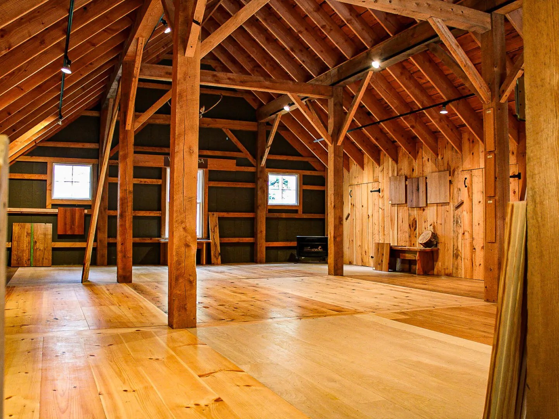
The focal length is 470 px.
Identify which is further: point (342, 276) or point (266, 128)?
point (266, 128)

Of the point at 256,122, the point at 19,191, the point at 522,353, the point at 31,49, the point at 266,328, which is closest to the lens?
the point at 522,353

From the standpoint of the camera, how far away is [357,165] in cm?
1190

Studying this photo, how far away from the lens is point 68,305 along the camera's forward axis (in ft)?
16.2

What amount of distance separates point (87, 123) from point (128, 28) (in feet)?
14.6

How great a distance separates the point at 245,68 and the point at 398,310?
24.3 feet

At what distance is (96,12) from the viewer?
17.3 feet

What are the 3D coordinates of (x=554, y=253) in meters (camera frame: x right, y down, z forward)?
(0.61, 0.10, 1.05)

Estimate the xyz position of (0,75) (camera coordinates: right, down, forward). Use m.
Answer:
(-2.81, -1.36, 4.69)

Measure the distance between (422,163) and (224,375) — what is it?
8247 millimetres

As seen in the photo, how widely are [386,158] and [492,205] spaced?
539cm

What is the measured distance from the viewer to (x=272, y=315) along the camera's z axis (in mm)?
4500

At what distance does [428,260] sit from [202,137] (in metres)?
6.01

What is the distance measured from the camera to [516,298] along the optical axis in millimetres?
1128

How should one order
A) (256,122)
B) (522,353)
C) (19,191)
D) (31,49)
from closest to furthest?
(522,353) < (31,49) < (19,191) < (256,122)

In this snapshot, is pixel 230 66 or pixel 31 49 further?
pixel 230 66

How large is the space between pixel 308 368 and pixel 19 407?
5.01ft

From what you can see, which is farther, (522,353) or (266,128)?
(266,128)

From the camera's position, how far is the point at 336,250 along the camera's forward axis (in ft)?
28.2

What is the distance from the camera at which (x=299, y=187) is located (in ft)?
41.1

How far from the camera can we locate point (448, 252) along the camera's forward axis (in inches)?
365

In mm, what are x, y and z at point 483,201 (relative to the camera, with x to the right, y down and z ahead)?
(3733, -153, 8659)

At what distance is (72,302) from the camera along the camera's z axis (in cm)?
515
